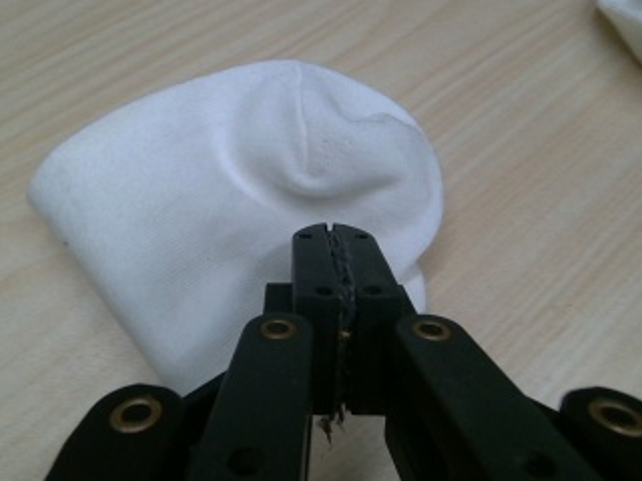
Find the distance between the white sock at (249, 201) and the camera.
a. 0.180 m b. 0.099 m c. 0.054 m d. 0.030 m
b
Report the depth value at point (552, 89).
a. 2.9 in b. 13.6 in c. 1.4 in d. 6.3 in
d
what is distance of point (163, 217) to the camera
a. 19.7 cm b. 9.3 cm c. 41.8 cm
b
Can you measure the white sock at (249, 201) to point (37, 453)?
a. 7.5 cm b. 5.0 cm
a
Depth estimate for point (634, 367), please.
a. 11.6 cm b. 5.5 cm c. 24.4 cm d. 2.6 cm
a
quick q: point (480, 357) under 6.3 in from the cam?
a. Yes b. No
a
